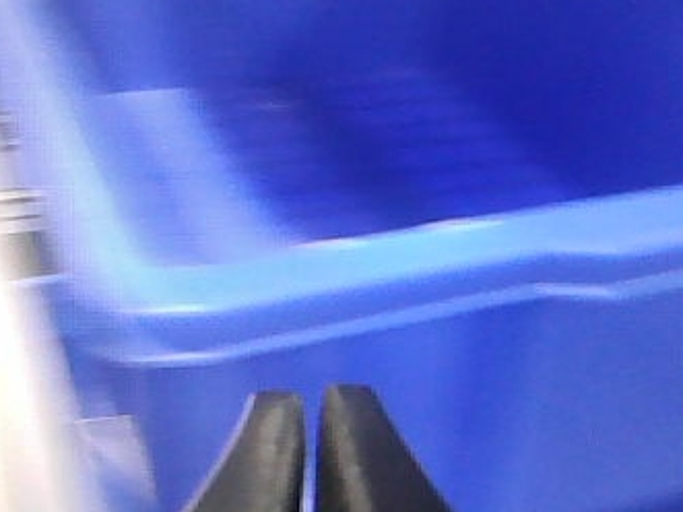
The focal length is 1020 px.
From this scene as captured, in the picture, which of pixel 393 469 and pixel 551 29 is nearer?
pixel 393 469

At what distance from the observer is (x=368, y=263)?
0.817 feet

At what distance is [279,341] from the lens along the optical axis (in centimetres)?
24.0

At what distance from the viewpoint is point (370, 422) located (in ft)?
0.349

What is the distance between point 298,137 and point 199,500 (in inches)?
22.87

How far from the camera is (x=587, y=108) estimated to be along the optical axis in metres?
0.602

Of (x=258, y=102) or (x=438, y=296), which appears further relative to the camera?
(x=258, y=102)

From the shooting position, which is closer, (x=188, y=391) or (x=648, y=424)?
(x=188, y=391)

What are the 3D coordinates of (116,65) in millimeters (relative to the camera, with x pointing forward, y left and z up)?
(669, 150, 127)

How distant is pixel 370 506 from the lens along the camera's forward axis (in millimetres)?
90

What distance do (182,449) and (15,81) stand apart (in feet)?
0.457

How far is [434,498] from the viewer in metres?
0.093

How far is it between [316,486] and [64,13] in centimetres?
58.1

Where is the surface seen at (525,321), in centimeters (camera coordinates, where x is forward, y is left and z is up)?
(28.6, -5.1, -1.8)

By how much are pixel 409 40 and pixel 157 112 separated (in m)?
0.199

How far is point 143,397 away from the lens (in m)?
0.257

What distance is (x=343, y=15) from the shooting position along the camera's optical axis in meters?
0.717

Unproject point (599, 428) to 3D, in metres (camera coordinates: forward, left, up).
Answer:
(0.342, -0.085, -0.056)

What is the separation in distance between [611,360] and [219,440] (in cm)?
13.5

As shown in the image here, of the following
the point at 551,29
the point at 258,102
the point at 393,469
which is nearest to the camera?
the point at 393,469

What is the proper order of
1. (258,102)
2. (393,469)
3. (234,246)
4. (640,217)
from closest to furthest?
1. (393,469)
2. (640,217)
3. (234,246)
4. (258,102)

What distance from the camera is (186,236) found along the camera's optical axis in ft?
1.819

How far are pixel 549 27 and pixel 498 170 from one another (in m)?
0.093
